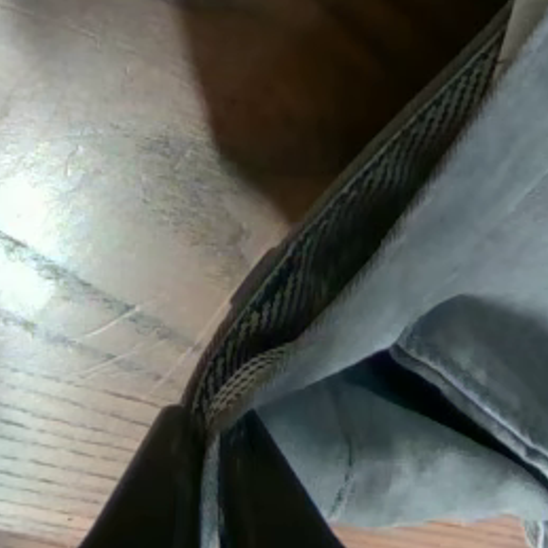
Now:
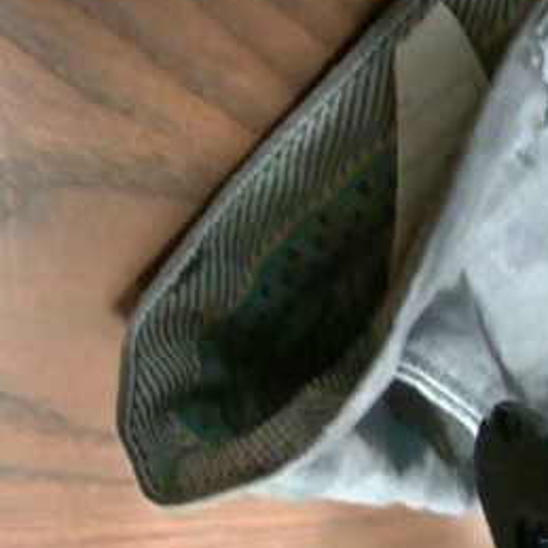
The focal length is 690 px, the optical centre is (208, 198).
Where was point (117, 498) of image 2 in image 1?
hidden
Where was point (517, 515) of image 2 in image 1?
on the gripper
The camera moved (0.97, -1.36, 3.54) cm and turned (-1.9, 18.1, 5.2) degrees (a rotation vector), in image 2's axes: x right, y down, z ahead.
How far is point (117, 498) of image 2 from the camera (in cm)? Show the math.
Same point in image 1: hidden, so can't triangulate
Depth: about 17.2 cm
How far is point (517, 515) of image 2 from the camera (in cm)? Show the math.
Same point in image 1: it moves with the camera, so can't triangulate
Depth: about 8.5 cm
